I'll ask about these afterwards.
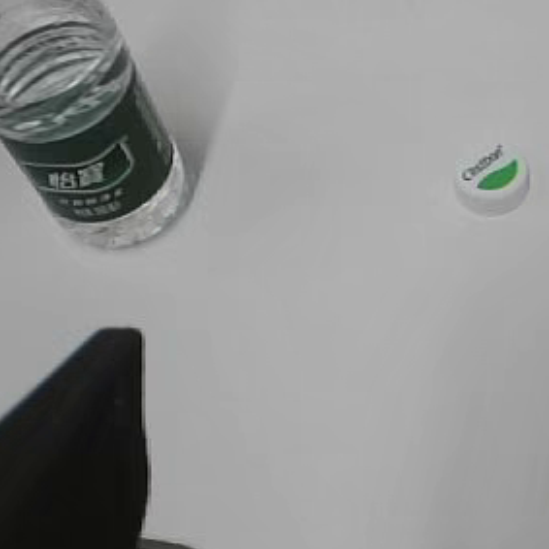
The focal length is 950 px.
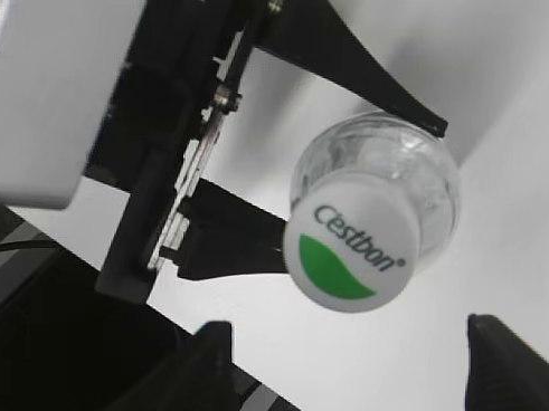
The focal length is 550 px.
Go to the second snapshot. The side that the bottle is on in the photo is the right.
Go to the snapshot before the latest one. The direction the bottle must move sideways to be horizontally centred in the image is right.
